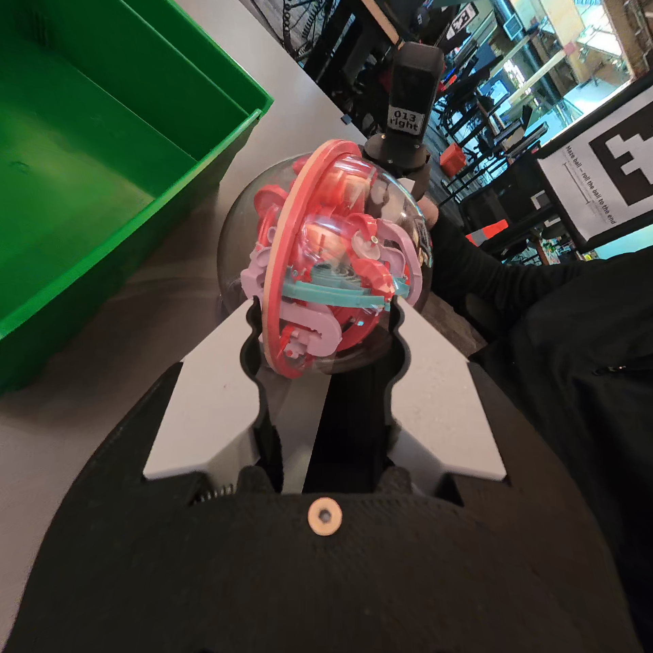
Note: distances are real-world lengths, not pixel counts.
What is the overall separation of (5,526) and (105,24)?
0.360 m

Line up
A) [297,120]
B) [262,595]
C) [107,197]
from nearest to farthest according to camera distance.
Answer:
[262,595], [107,197], [297,120]

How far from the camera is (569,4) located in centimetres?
429.7

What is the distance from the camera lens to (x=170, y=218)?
0.188m

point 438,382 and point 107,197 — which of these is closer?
point 438,382

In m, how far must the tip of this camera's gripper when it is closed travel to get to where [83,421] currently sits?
0.164

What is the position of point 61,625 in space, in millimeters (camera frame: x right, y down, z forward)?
(-39, 44, 41)

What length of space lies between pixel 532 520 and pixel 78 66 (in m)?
0.432

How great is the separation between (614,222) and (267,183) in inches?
28.11

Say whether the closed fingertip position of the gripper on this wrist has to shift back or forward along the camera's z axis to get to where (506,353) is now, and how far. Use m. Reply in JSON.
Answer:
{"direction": "forward", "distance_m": 0.223}

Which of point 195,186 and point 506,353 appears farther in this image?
point 506,353

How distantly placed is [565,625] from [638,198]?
0.776 meters

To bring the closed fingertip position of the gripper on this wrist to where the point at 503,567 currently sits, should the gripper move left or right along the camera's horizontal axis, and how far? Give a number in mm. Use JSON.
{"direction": "right", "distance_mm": 28}

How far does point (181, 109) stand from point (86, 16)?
0.084 m

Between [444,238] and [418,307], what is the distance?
27.1 cm

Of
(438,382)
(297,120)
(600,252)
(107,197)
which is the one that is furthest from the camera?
(600,252)

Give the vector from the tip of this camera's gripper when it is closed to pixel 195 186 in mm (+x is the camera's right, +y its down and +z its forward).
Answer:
(-89, -79, 34)

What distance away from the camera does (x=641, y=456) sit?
0.221m

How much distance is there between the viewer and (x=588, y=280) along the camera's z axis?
0.351 metres

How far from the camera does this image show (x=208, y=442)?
66mm

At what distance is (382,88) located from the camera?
170.9cm

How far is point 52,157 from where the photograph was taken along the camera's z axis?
21.1 cm

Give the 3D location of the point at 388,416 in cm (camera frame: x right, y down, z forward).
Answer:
(1.6, 2.4, 7.2)

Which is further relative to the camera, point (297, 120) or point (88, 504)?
point (297, 120)

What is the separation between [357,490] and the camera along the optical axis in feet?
0.991

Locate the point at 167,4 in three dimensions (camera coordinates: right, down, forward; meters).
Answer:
(-0.123, -0.251, 0.213)

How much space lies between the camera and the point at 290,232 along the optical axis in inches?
4.92
